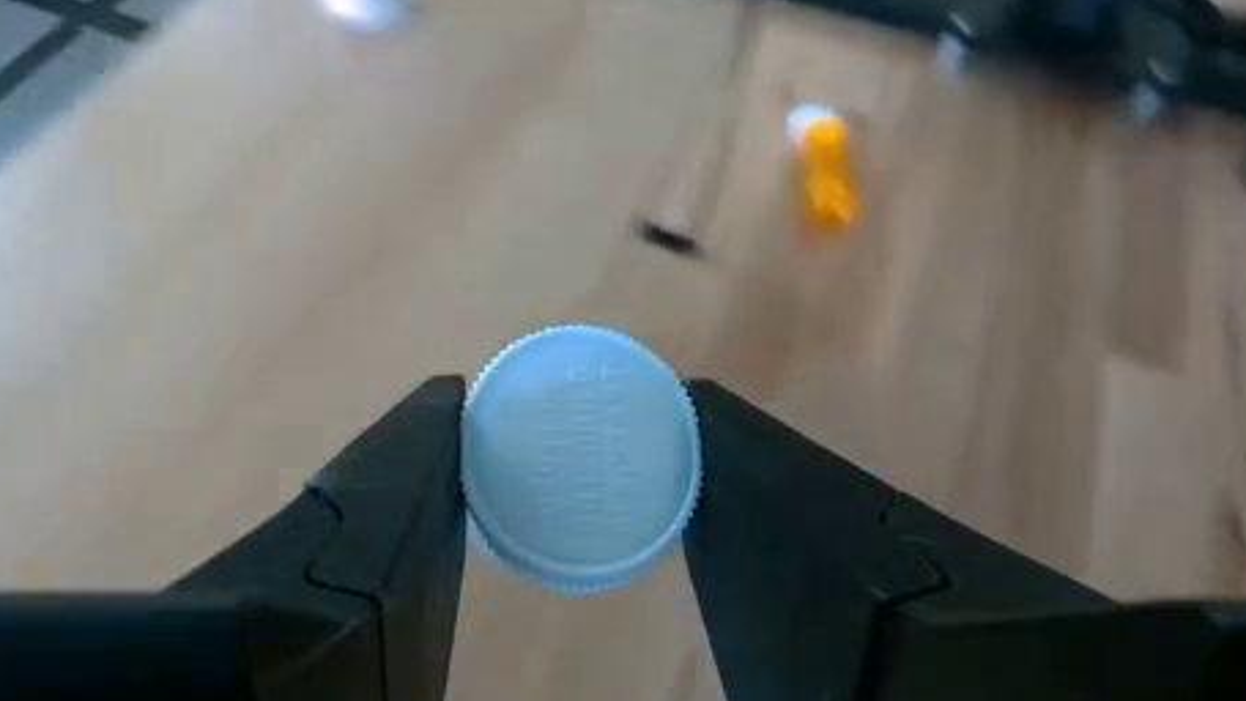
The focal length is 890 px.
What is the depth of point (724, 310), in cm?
43.0
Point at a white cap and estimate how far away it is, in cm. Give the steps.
Location: (581, 423)
Edges: (581, 327), (581, 592)
Size in the image = 592 − 327 = 265 px
Actual size ≈ 2.8 cm
Distance from the camera = focal length × actual size ÷ size in the image = 890 × 2.8 ÷ 265 = 9.4 cm
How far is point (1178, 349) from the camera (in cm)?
41.1
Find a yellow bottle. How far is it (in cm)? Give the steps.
Location: (817, 132)
Edges: (812, 105), (837, 229)
Size in the image = √((837 − 812)² + (229 − 105)²) = 126 px
Actual size ≈ 7.0 cm
Distance from the camera = focal length × actual size ÷ size in the image = 890 × 7.0 ÷ 126 = 49.4 cm
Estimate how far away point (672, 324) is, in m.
0.43
